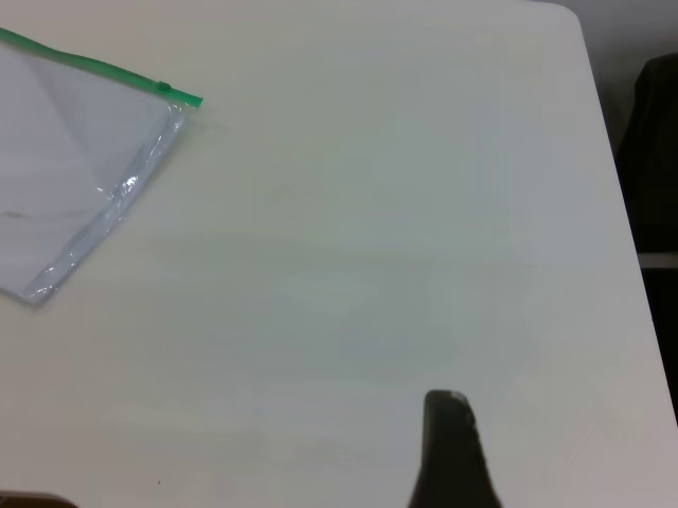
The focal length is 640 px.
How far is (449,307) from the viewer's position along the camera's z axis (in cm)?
52.3

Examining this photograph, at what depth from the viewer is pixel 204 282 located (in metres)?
0.522

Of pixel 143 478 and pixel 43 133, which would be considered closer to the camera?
pixel 143 478

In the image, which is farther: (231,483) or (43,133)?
(43,133)

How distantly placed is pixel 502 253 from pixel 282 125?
23.6 centimetres

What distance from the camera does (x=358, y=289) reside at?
0.527m

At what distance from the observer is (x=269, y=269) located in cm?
53.1

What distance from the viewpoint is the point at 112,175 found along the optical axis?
0.569 metres

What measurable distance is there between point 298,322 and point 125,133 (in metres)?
0.246

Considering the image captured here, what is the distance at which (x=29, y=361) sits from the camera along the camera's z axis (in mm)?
479

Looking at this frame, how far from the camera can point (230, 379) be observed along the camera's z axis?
1.580ft

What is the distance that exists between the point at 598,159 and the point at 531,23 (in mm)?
190

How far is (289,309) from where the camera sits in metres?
0.514

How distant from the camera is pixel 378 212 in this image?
0.567 m

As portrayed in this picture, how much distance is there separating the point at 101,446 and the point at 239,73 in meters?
0.373

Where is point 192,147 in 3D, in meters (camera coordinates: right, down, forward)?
(-0.129, -0.102, 0.589)

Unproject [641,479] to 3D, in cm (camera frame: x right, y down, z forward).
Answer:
(21.9, 15.7, 46.3)

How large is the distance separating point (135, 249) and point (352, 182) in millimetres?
197

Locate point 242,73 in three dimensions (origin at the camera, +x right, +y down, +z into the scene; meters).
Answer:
(-0.090, -0.185, 0.641)

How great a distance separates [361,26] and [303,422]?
0.430 m
